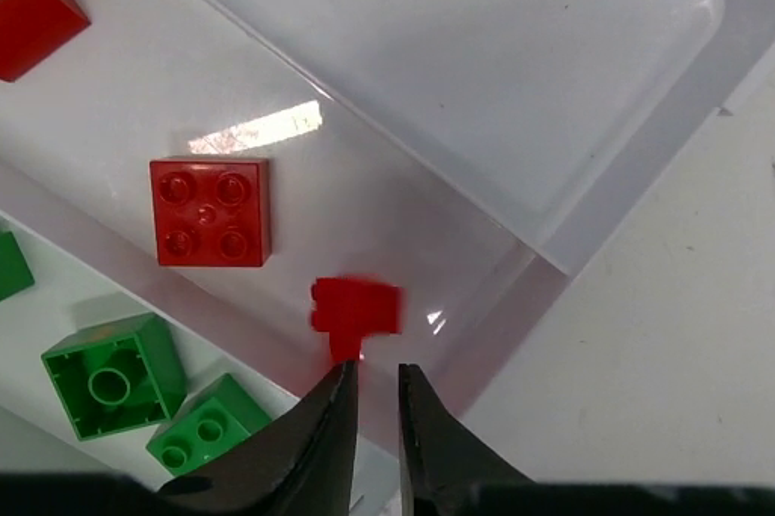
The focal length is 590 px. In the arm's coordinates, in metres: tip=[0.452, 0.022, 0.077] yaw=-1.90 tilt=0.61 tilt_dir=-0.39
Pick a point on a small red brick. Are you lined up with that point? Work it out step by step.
Small red brick: pixel (357, 307)
Spot straight below the gripper: (377, 315)
Gap right in the picture ≈ -0.007 m
Gap up in the picture ≈ 0.003 m
Picture right, in the arm's axes = (cos(yaw), sin(yaw)) = (cos(-1.90), sin(-1.90)) = (-0.323, -0.946)
Picture up, in the arm's axes = (-sin(yaw), cos(yaw)) = (0.946, -0.323)
Move = gap right * picture right + gap up * picture up = -0.007 * (-0.323, -0.946) + 0.003 * (0.946, -0.323) = (0.005, 0.006) m
Target = tip + move = (0.452, 0.022) + (0.005, 0.006) = (0.457, 0.028) m
Distance to move = sqrt(0.005^2 + 0.006^2) = 0.008 m
Lined up (within 0.02 m)? 0.008 < 0.02, so yes
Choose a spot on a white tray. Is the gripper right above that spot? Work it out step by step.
White tray: pixel (553, 263)
Spot straight below the gripper: (377, 315)
Gap right in the picture ≈ 0.055 m
Gap up in the picture ≈ 0.020 m
Picture right, in the arm's axes = (cos(yaw), sin(yaw)) = (cos(-1.90), sin(-1.90)) = (-0.323, -0.946)
Picture up, in the arm's axes = (-sin(yaw), cos(yaw)) = (0.946, -0.323)
Move = gap right * picture right + gap up * picture up = 0.055 * (-0.323, -0.946) + 0.020 * (0.946, -0.323) = (0.001, -0.058) m
Target = tip + move = (0.452, 0.022) + (0.001, -0.058) = (0.453, -0.036) m
Distance to move = sqrt(0.001^2 + (-0.058)^2) = 0.058 m
Lined up (within 0.02 m)? 0.058 >= 0.02, so no
